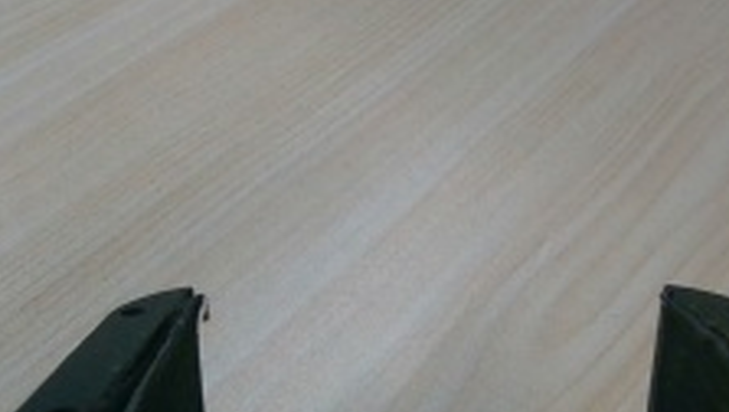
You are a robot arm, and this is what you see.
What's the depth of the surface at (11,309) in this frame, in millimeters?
Approximately 136 mm.
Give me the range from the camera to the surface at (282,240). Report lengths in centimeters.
Approximately 15 cm.
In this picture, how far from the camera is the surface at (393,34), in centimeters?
It's about 20 cm away.
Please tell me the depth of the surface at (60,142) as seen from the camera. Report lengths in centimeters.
Estimated at 16 cm.
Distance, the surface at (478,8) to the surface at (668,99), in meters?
My estimate is 0.06 m.
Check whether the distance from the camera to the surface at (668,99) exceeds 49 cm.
nope
